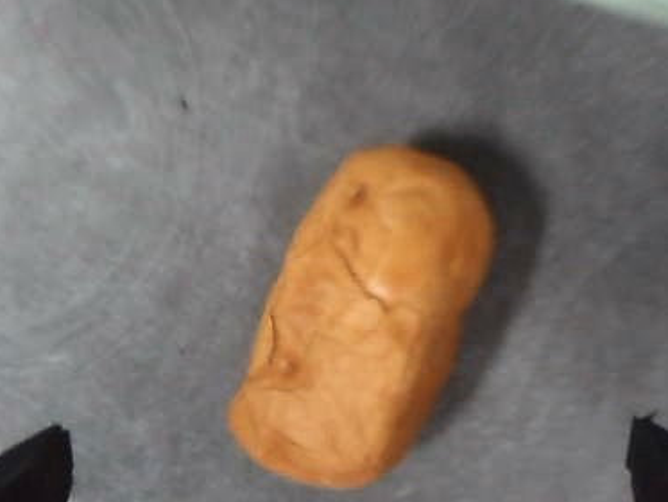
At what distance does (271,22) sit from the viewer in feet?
0.846

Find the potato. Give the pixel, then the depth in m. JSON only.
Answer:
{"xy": [366, 318], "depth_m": 0.194}

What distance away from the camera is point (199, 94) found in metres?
0.267

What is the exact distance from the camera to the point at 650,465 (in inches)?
4.39

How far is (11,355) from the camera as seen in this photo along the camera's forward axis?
0.970ft

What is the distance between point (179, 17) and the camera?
0.890 ft

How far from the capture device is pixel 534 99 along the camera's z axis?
0.225 meters

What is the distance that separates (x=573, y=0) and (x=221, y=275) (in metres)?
0.134

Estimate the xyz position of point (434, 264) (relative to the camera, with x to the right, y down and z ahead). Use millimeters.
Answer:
(24, 3, 193)

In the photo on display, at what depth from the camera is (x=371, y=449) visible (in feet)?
0.644

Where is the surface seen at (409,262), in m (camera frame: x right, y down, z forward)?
(0.018, 0.003, 0.193)

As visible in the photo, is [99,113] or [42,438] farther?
[99,113]

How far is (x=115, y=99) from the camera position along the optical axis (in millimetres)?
280

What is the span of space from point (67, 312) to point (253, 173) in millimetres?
87

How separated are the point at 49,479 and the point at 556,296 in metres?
0.147

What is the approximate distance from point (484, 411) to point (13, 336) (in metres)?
0.173

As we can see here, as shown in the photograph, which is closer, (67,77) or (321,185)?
(321,185)
